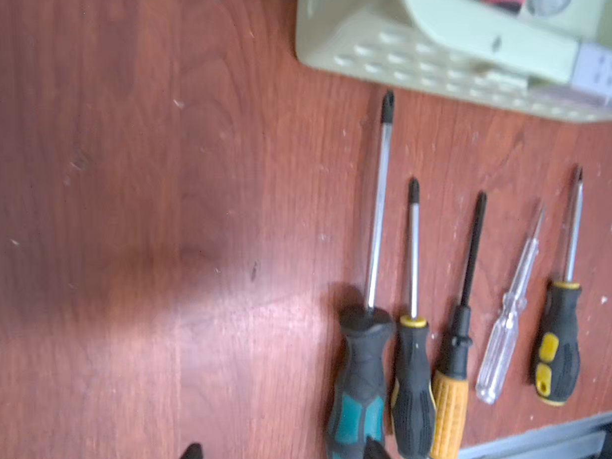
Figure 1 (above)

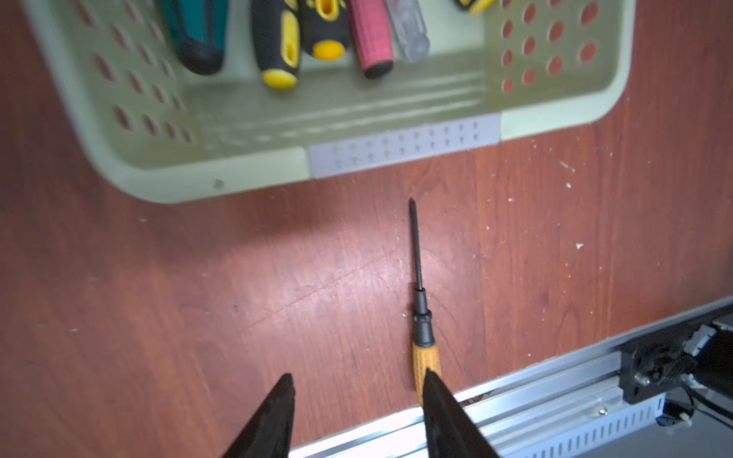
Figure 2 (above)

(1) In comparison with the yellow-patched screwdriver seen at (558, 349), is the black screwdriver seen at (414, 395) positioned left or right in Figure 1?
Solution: left
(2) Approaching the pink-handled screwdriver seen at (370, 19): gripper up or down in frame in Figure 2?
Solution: up
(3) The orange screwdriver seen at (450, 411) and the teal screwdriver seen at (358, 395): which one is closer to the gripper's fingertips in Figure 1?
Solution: teal screwdriver
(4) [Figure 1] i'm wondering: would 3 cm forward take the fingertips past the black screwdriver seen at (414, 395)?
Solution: No
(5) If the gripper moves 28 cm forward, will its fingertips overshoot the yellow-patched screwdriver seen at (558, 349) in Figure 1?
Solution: Yes
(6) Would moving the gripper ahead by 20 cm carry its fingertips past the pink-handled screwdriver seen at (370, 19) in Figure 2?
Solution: Yes
